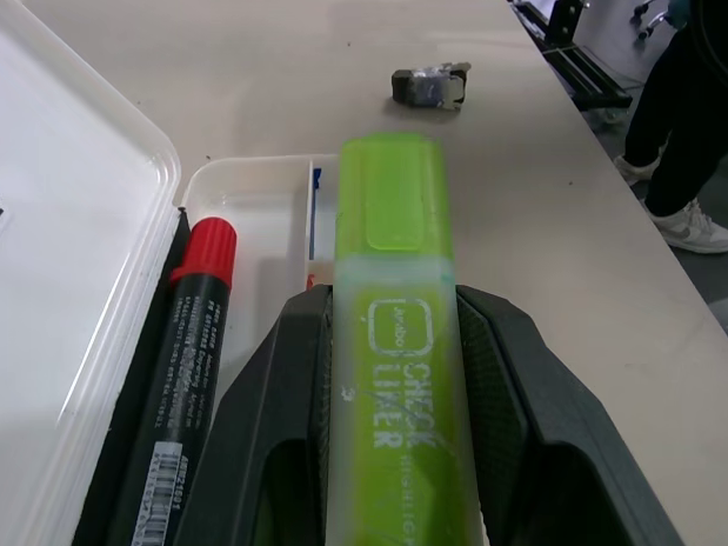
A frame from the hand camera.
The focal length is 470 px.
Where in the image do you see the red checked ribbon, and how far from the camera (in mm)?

I don't see any red checked ribbon in this image.

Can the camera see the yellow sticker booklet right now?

no

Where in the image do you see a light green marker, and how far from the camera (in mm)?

(389, 330), 84 mm

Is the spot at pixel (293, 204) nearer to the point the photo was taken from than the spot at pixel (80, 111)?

no

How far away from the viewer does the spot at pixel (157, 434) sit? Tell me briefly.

Roughly 115 mm from the viewpoint.

